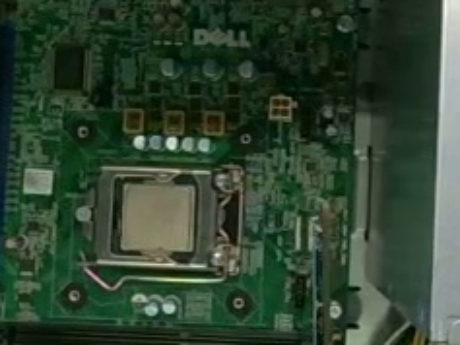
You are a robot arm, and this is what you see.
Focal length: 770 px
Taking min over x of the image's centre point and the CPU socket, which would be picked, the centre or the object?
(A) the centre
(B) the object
B
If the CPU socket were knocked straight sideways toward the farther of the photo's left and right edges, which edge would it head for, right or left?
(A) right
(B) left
A
